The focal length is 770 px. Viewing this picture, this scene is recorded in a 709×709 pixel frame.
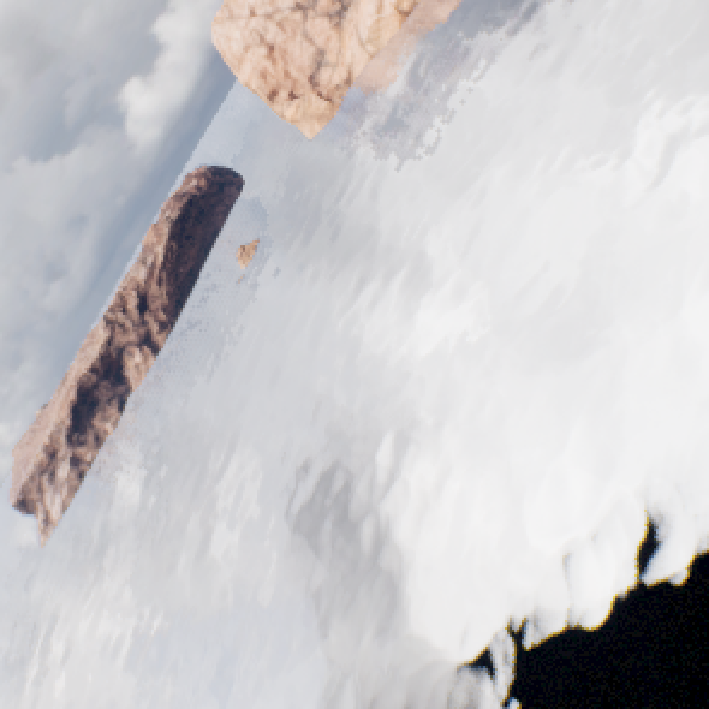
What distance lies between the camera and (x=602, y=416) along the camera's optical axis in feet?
142

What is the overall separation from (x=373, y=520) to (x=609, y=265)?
79.3 feet

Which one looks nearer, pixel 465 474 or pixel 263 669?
pixel 465 474

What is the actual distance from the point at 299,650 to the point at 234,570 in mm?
18577

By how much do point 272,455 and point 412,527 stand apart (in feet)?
99.8

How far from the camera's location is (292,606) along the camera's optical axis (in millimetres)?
63407

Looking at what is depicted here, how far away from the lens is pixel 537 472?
4572cm

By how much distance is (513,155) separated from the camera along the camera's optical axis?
214ft

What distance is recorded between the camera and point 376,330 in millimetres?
73484

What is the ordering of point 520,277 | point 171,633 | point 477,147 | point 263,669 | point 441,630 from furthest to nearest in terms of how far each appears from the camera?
point 171,633 → point 477,147 → point 263,669 → point 520,277 → point 441,630

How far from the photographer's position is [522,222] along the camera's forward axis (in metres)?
58.9

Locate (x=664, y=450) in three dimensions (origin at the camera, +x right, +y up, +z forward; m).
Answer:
(13.72, -3.77, 38.80)

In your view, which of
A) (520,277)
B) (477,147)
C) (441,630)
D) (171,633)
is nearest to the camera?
(441,630)

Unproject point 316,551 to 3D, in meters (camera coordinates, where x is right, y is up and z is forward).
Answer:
(-3.37, -14.45, 64.09)

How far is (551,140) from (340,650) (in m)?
39.4

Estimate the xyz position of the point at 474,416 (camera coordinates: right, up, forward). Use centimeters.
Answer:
(746, -344, 5324)

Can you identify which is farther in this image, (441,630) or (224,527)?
(224,527)

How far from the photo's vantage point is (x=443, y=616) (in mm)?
47405

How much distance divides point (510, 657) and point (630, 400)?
13.6 m

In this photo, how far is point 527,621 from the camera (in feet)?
137

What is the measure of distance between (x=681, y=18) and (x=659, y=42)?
199 cm

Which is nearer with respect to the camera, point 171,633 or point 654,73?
point 654,73

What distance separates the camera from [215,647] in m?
72.4
